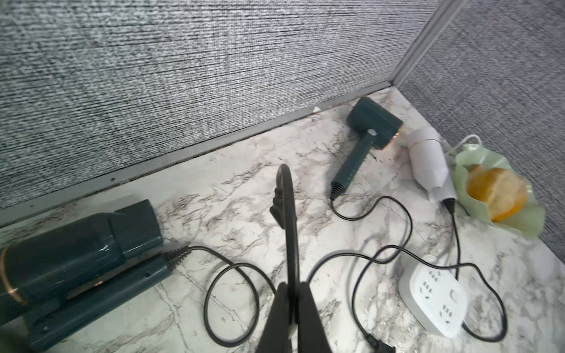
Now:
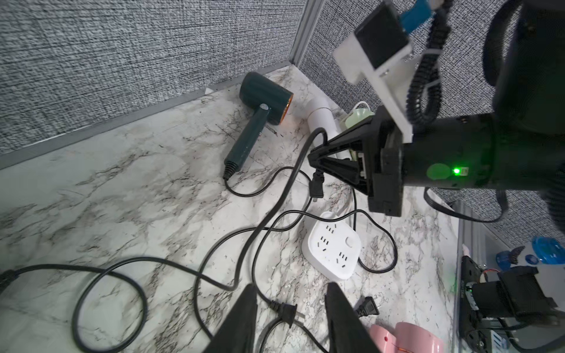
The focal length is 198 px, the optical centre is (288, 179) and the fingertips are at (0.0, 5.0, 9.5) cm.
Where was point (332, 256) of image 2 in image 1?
[436, 308]
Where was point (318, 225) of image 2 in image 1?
[421, 268]
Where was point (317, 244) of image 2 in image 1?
[419, 288]
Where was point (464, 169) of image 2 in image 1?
out of view
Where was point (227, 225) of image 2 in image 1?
[330, 244]
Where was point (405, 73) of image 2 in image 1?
out of view
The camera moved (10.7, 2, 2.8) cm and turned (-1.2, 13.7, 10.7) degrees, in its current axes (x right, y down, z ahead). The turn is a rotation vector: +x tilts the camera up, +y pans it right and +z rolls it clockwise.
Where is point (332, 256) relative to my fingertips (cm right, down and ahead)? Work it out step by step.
Same point in image 1: (436, 308)
Lens distortion: small
With the camera's turn undone = (436, 308) rotated by (1.2, -13.7, -10.7) degrees = (388, 264)
Shift in x = 388 - 332 = 56 px
Pixels from centre = 388 - 288 = 100 px
Depth = (focal length × move right - pixels from centre × move ahead) / shift = (198 × 10.7 - 100 × 2.8) / 56 = (2118.6 - 280) / 56 = 1838.6 / 56 = 32.8 cm
Right of the camera ≈ 7.4 cm
Down from the camera ≈ 12.0 cm
Offset = (right, down, depth) - fingertips = (7.4, 12.0, 32.8) - (0.0, 5.0, 9.5) = (7.4, 7.0, 23.3) cm
If I closed now, would that point be between the fingertips? no
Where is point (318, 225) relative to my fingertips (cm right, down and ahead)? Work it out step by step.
Same point in image 1: (421, 268)
Lens distortion: small
With the camera's turn undone = (421, 268) rotated by (1.2, -13.7, -10.7) degrees = (372, 234)
Shift in x = 372 - 318 = 54 px
Pixels from centre = 372 - 288 = 84 px
Depth = (focal length × move right - pixels from centre × move ahead) / shift = (198 × 10.7 - 84 × 2.8) / 54 = (2118.6 - 235.2) / 54 = 1883.4 / 54 = 34.9 cm
Right of the camera ≈ 5.3 cm
Down from the camera ≈ 7.6 cm
Offset = (right, down, depth) - fingertips = (5.3, 7.6, 34.9) - (0.0, 5.0, 9.5) = (5.3, 2.6, 25.4) cm
If I closed now, would that point be between the fingertips? no
